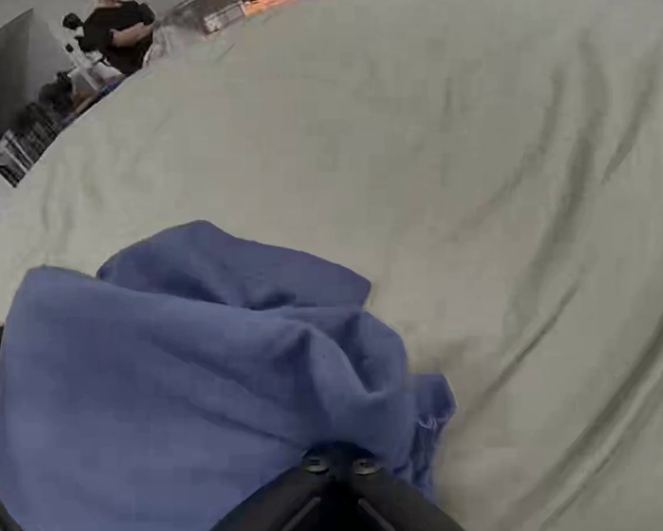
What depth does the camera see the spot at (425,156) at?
6.5 in
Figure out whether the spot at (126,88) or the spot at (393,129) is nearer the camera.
the spot at (393,129)
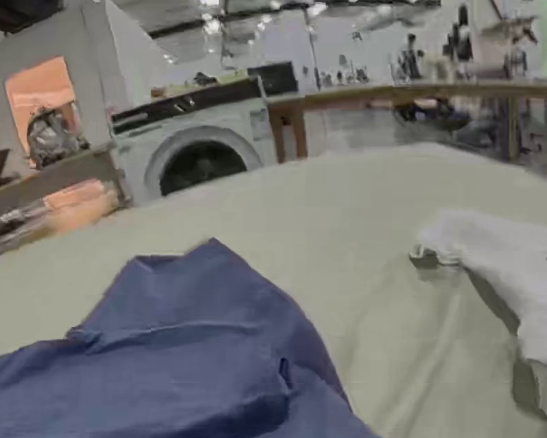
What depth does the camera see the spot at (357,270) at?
15.6 in
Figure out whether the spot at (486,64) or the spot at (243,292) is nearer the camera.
the spot at (243,292)
